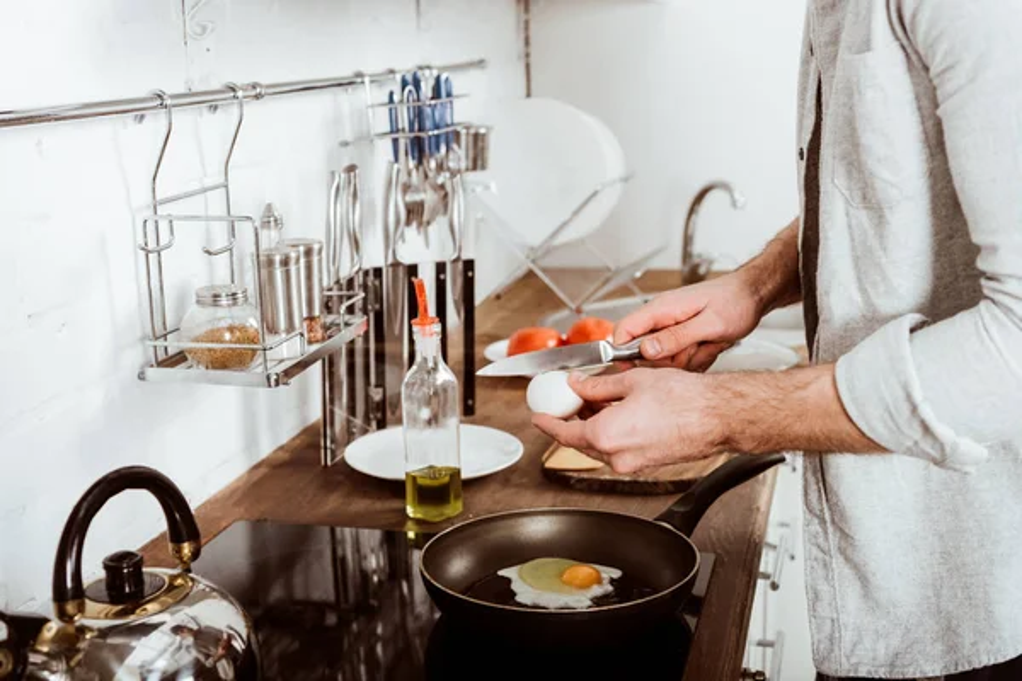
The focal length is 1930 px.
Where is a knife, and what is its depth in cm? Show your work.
Location: (562, 358)
Edges: (477, 373), (637, 348)
Size in the image = √((637 − 477)² + (373 − 348)²) = 162 px
Physical size ≈ 15.5 cm
Distance = focal length × physical size / size in the image = 1930 × 15.5 / 162 = 184.7 cm
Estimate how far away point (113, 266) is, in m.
1.80
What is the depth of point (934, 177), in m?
1.58
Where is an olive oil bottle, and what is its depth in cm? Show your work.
Location: (431, 424)
Edges: (421, 280), (435, 521)
Size in the image = √((435 − 421)² + (521 − 280)²) = 241 px
Physical size ≈ 24.9 cm
Distance = focal length × physical size / size in the image = 1930 × 24.9 / 241 = 199.4 cm
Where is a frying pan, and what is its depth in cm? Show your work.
Location: (579, 543)
Edges: (430, 595), (784, 458)
Size in the image = √((784 − 430)² + (595 − 458)²) = 380 px
Physical size ≈ 35.4 cm
Distance = focal length × physical size / size in the image = 1930 × 35.4 / 380 = 179.8 cm
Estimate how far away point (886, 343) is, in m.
1.54
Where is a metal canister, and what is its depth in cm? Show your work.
Location: (310, 285)
Edges: (305, 239), (317, 341)
Size in the image = √((317 − 305)² + (341 − 239)²) = 103 px
Physical size ≈ 10.3 cm
Distance = focal length × physical size / size in the image = 1930 × 10.3 / 103 = 193.0 cm
